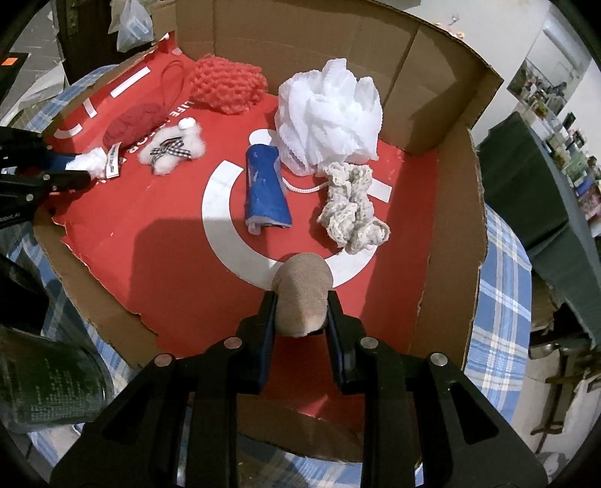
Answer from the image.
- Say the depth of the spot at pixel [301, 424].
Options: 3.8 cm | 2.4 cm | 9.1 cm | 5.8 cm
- 9.1 cm
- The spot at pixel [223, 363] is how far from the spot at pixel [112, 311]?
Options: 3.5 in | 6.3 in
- 3.5 in
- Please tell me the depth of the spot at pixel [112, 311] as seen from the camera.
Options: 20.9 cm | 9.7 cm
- 9.7 cm
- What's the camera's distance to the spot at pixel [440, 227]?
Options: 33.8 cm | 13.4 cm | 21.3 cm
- 13.4 cm
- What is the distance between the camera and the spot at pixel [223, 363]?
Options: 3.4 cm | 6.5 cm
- 6.5 cm
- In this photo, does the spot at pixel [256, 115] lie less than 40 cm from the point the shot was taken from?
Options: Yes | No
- Yes
